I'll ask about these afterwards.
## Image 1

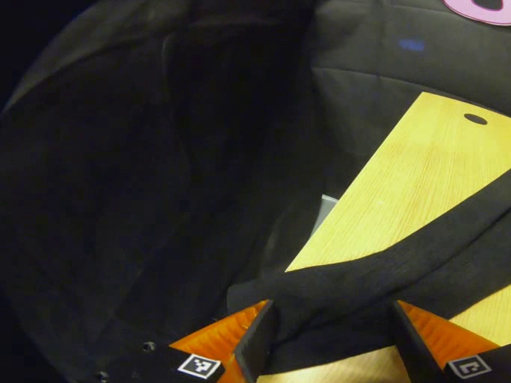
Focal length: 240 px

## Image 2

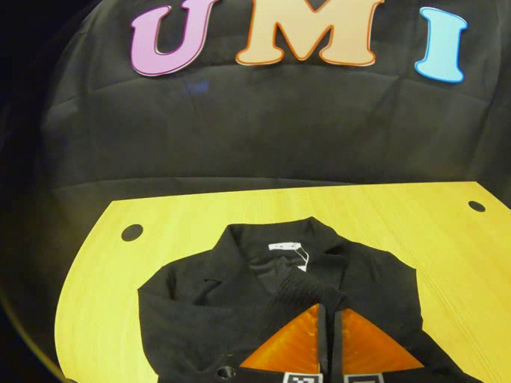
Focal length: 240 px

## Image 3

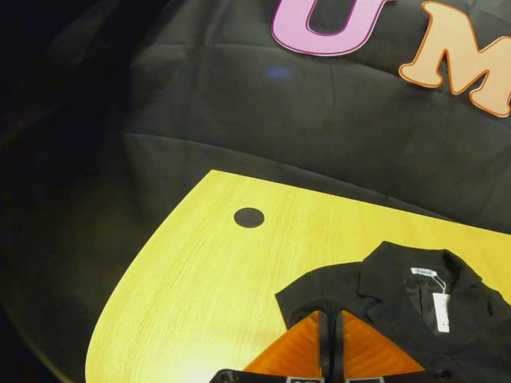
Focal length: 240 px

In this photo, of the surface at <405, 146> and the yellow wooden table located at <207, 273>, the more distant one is the surface at <405, 146>.
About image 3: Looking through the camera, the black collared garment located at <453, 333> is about 17.3 centimetres away.
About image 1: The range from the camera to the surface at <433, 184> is 18.3 centimetres.
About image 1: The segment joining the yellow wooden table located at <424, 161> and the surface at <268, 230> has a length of 52.3 centimetres.
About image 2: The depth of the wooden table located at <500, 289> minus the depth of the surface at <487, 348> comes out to 7.1 centimetres.
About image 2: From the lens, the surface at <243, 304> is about 27.5 centimetres away.
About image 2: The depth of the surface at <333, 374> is 6.1 centimetres.
